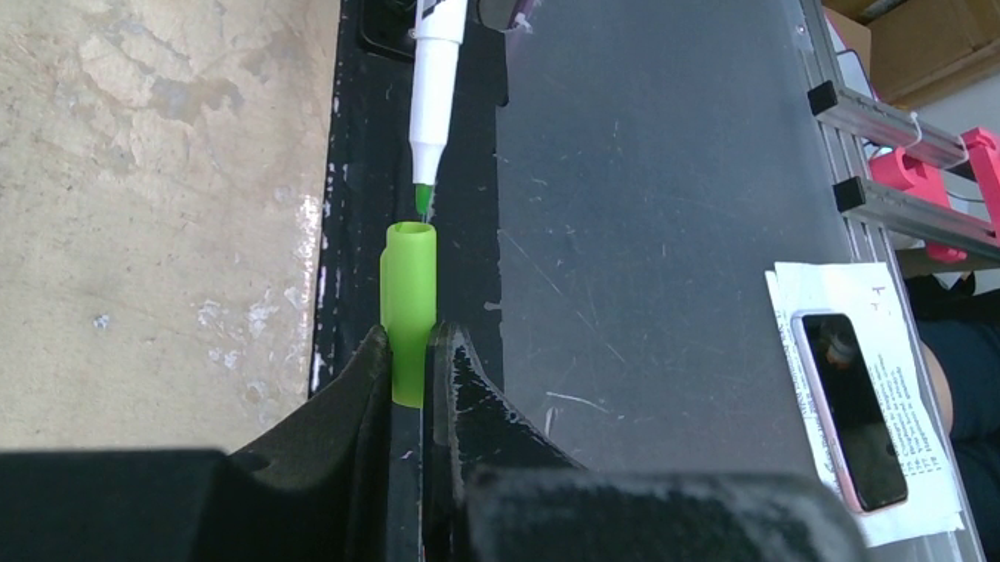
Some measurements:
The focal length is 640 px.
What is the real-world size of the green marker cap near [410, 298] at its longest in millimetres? The length of the green marker cap near [410, 298] is about 41 mm.
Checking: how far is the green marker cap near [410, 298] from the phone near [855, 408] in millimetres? The green marker cap near [410, 298] and the phone near [855, 408] sit about 513 mm from each other.
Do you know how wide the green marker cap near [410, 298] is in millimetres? To fit around the green marker cap near [410, 298], the fingers should spread 12 mm.
